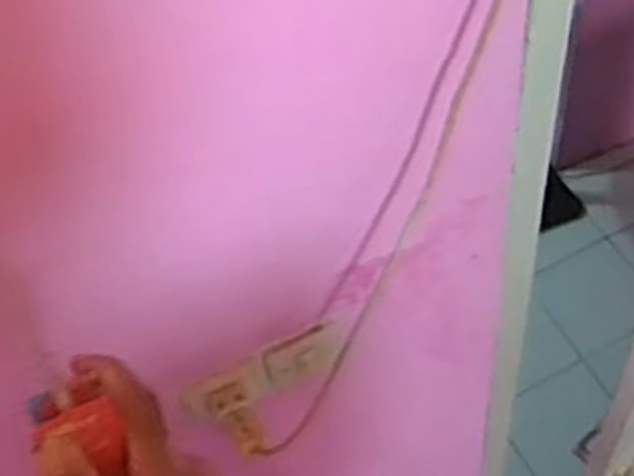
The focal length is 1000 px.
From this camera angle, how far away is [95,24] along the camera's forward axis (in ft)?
2.514

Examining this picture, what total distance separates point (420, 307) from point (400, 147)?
11.35 inches

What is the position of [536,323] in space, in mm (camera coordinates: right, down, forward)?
(602, 236, 2710)

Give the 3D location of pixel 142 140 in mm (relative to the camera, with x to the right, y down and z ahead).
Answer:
(-134, -77, 835)

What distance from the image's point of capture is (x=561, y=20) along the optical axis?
85.9 cm

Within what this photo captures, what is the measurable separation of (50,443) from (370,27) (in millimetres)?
478

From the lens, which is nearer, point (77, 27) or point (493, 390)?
point (77, 27)

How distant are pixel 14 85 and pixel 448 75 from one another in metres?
0.333

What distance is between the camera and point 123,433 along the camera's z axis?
440 mm

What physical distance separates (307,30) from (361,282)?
304 mm

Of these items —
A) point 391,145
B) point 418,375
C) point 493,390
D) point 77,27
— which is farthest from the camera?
point 493,390

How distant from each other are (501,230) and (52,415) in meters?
0.718

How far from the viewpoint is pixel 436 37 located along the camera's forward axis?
818mm

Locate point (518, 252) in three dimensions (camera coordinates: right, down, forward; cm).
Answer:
(23.2, 1.6, 114.3)

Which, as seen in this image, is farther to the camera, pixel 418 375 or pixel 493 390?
pixel 493 390

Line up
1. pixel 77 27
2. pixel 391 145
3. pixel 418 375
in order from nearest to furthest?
pixel 77 27 → pixel 391 145 → pixel 418 375

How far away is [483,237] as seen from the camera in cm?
107.7

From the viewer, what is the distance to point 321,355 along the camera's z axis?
3.541 feet

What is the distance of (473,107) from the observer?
0.903m

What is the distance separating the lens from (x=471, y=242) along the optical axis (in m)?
1.075

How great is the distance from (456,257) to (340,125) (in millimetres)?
276

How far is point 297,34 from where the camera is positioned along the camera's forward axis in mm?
809
